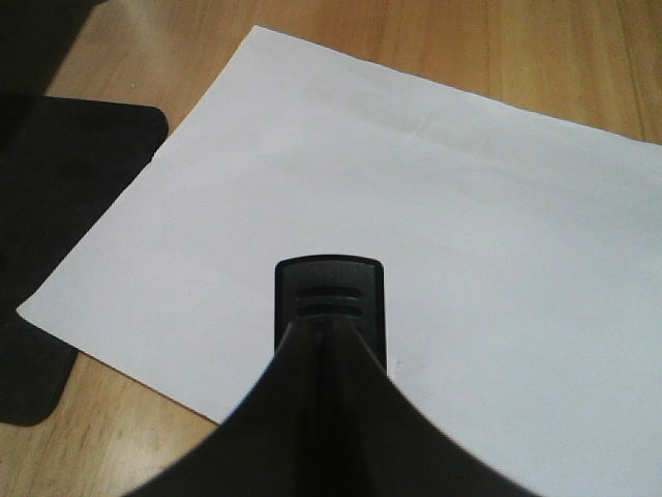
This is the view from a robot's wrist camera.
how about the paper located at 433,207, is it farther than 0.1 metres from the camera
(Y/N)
Y
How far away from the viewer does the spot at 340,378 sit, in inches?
3.5
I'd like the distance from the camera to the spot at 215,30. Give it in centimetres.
35.4
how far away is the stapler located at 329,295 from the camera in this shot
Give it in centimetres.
15.1
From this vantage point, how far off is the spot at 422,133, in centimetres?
29.4
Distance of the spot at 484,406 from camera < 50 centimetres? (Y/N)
Y
